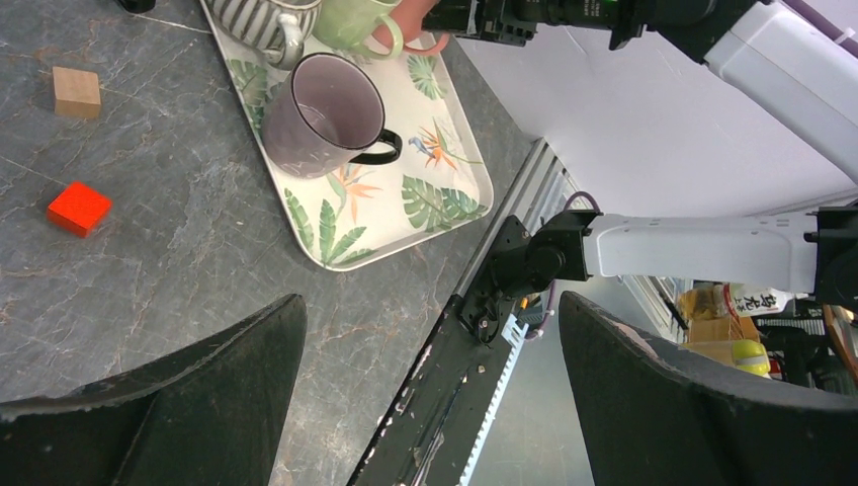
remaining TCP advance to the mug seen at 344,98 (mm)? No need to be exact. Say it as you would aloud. two hundred eighty-nine millimetres
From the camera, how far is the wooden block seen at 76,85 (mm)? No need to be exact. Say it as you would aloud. three hundred four millimetres
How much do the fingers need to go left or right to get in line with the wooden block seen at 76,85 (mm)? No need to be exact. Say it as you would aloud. left: two hundred fifty millimetres
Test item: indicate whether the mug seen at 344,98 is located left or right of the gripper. left
